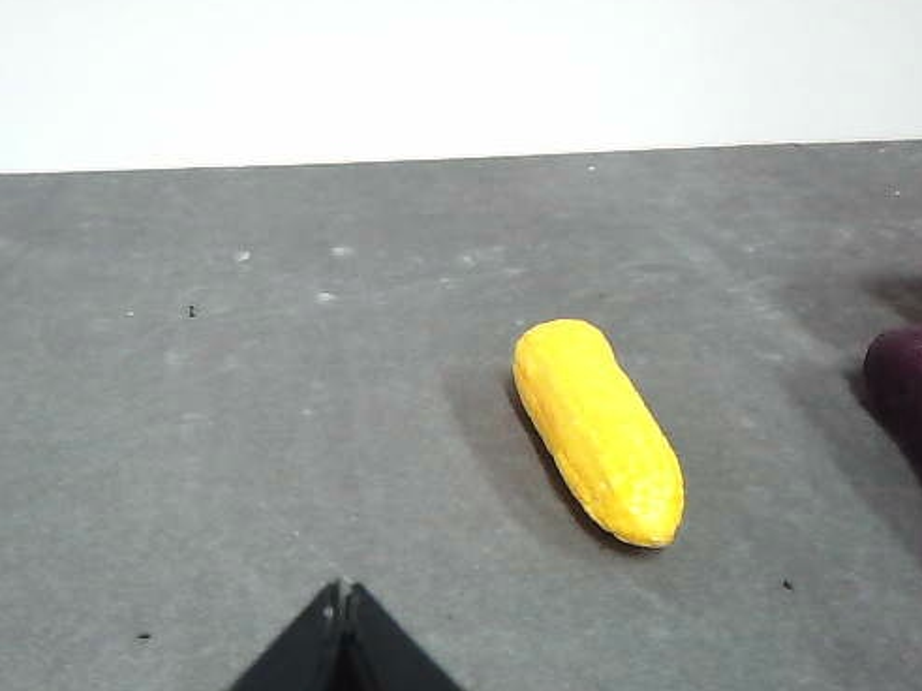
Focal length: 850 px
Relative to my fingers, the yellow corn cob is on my right.
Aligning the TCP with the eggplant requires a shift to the right.
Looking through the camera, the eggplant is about 0.367 m away.
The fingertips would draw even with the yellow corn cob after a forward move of 0.179 m.
